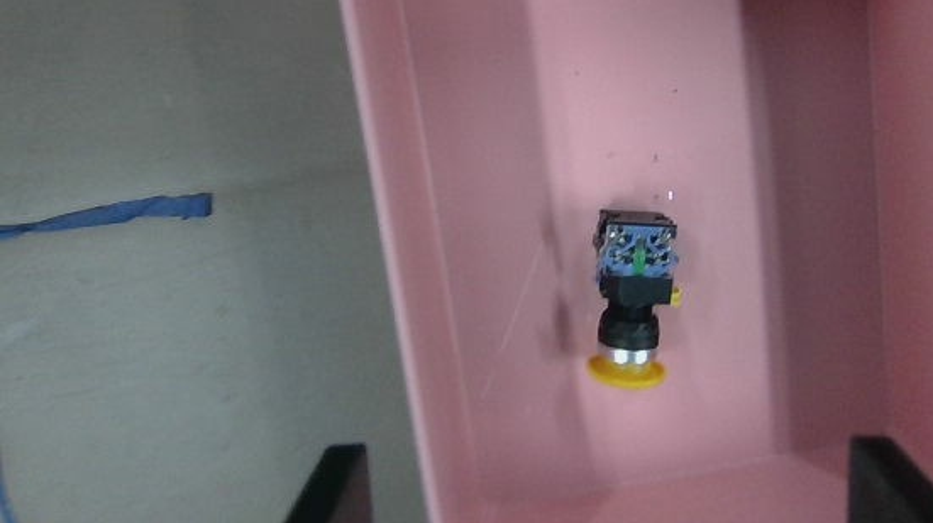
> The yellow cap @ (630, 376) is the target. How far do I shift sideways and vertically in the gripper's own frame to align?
Right: 2.6 cm / down: 5.6 cm.
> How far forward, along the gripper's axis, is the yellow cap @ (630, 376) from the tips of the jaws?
19.7 cm.
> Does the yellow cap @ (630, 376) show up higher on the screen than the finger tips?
Yes.
